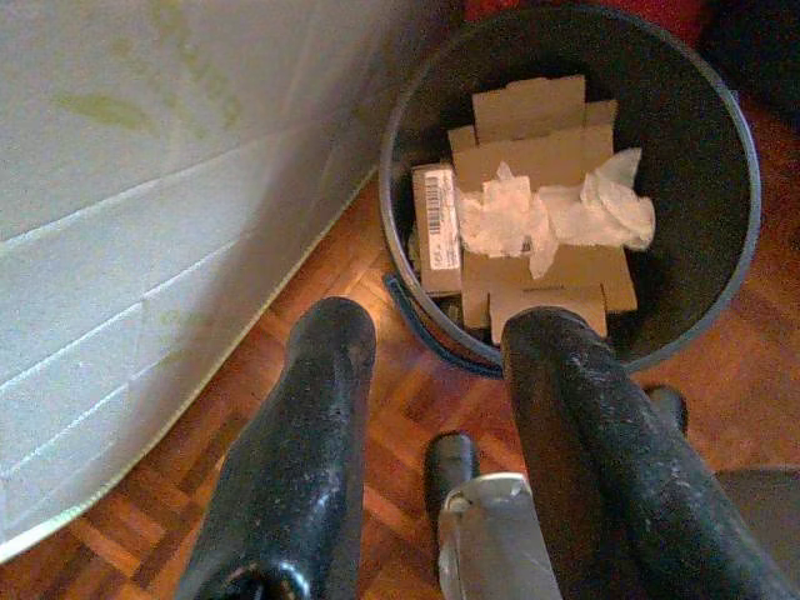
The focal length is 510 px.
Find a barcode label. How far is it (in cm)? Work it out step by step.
Position in the image: (438, 225)
Endpoints: (437, 171), (446, 269)
Apparent size = sqrt((446 - 437)^2 + (269 - 171)^2) = 98 px
True size ≈ 9.7 cm
Distance from the camera = focal length * true size / apparent size = 510 * 9.7 / 98 = 50.5 cm
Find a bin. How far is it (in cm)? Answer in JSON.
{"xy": [725, 161], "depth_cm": 41.3}
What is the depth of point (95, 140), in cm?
24.2
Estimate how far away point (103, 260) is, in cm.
30.7
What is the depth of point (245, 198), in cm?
40.8
